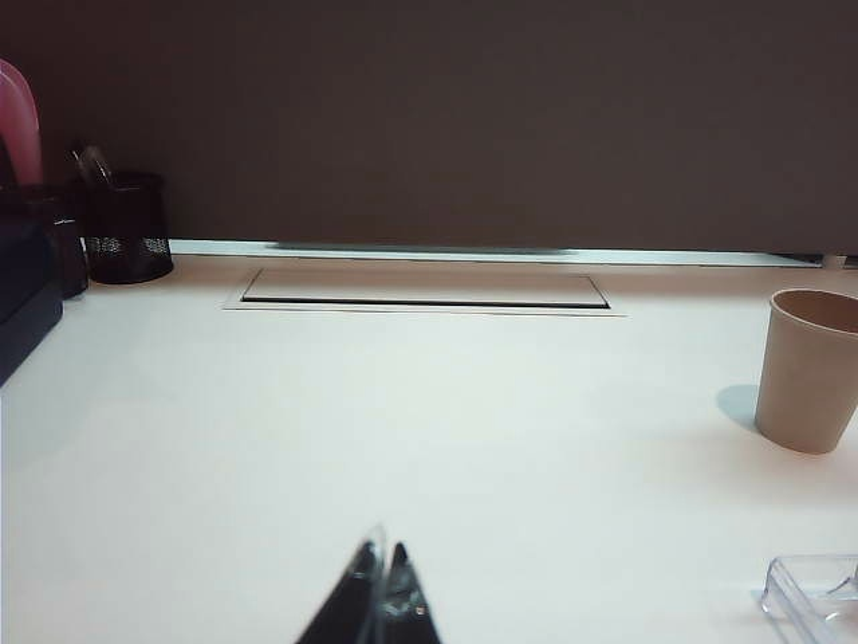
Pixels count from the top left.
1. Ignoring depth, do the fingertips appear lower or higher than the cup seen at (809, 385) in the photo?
In the photo, the fingertips appear lower than the cup seen at (809, 385).
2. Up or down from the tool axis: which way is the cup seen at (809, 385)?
For pointing at the cup seen at (809, 385), the required vertical shift in gripper coordinates is down.
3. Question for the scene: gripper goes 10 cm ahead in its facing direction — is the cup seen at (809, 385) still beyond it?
Yep.
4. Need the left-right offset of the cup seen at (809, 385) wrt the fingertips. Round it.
The lateral offset of the cup seen at (809, 385) from the gripper fingertips is 24 cm to the right.
